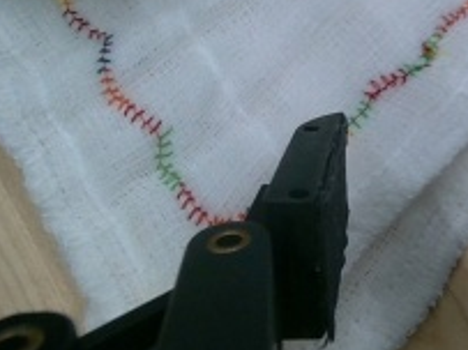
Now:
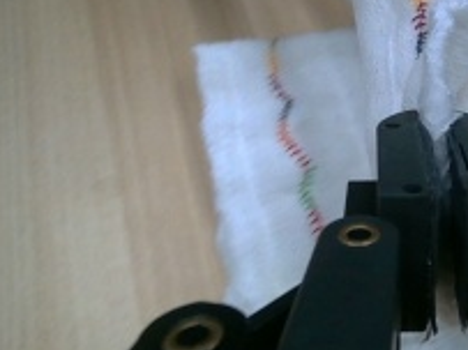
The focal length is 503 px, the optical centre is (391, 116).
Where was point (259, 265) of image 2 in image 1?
[199, 31]
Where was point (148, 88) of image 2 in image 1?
out of view
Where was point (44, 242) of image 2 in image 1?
out of view
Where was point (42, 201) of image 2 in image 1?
out of view
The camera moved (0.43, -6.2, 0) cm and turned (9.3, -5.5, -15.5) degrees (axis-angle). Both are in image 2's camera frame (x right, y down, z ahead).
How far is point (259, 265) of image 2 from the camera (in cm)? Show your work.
Match in image 1: (199, 31)
Lens distortion: small
With the camera's turn undone = (199, 31) rotated by (-9.3, 5.5, 15.5) degrees = (273, 74)
Disparity in y = 74 − 265 = -191 px
Pixels from centre = 74 − 116 = -42 px
Depth = (focal length × move down − pixels from centre × move ahead) ÷ disparity = (503 × (-6.2) − (-42) × 0) ÷ (-191) = (-3118.6 − 0) ÷ (-191) = -3118.6 ÷ (-191) = 16.3 cm
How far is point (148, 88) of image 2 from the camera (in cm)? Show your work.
Match in image 1: out of view, so can't triangulate
Depth ≈ 19.8 cm
